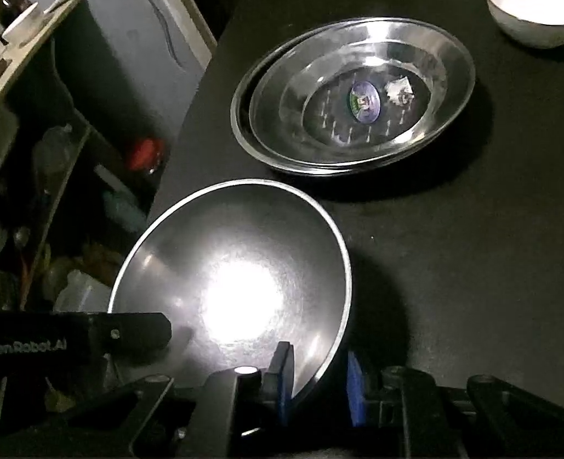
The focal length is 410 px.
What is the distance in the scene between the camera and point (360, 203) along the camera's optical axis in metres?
0.249

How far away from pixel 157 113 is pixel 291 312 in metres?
1.242

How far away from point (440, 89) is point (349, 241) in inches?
4.80

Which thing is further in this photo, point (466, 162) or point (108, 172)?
point (108, 172)

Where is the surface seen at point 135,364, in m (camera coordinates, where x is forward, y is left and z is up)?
(0.176, 0.070, -0.062)

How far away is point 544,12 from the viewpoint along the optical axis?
254 millimetres

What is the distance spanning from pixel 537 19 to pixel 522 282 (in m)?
0.234

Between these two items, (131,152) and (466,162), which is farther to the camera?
(131,152)

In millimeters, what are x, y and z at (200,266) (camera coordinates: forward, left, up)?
(203, 41, -18)

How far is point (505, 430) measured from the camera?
6.0 centimetres

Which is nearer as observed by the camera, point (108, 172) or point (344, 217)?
point (344, 217)

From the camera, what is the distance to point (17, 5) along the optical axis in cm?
83.3

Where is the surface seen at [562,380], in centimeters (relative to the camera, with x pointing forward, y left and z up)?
(15.7, -13.8, -7.4)

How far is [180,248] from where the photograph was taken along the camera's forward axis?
20.4 centimetres

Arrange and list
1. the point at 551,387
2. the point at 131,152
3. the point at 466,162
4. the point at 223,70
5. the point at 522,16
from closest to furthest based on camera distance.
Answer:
1. the point at 551,387
2. the point at 466,162
3. the point at 522,16
4. the point at 223,70
5. the point at 131,152

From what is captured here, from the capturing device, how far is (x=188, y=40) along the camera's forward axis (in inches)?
40.30

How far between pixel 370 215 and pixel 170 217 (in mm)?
117

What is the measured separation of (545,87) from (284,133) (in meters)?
0.201

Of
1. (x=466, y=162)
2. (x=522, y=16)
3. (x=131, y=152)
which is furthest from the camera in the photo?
(x=131, y=152)

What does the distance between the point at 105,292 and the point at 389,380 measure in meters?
1.097

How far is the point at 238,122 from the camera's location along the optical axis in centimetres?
28.0

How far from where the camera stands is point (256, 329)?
18.6 centimetres

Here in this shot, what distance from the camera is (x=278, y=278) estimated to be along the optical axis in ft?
0.618
